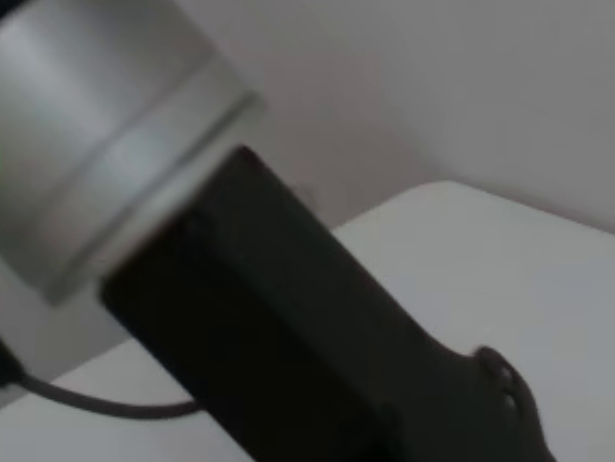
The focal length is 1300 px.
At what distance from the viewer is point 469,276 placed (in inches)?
29.02

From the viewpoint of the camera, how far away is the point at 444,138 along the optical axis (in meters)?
0.80

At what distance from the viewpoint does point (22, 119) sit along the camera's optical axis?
10.91 inches

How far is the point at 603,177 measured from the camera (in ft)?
2.30

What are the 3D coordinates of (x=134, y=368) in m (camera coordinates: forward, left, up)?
(0.766, 0.102, -0.081)

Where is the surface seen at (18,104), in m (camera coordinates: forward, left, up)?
(0.277, 0.062, 0.027)

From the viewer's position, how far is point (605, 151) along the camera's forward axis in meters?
0.69

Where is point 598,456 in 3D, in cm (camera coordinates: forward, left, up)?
(56.9, -12.4, -9.6)

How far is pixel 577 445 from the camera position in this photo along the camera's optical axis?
58.1cm

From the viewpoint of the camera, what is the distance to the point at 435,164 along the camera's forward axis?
82.1cm

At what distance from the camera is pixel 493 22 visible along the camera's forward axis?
0.71 metres

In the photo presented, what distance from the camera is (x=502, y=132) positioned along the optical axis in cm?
75.0
